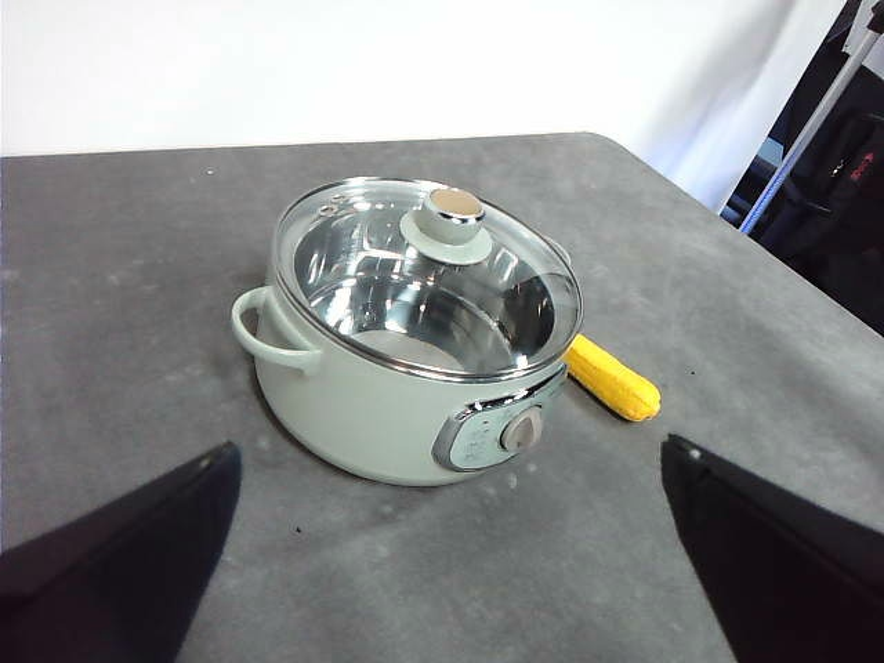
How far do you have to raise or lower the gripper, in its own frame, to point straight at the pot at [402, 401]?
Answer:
The gripper should go 11 centimetres down.
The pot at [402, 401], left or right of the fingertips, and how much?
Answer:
I'd say 3 centimetres left.
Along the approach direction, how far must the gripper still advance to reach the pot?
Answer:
Looks like 25 centimetres.
